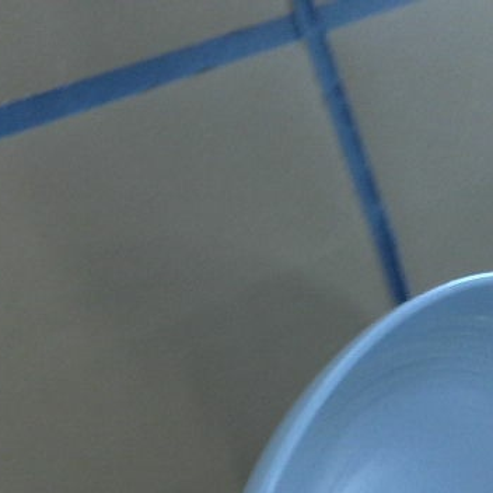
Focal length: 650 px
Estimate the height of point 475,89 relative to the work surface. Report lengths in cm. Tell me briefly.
Its height is 0.0 cm.
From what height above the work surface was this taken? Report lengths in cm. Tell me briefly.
It's 23.7 cm up.
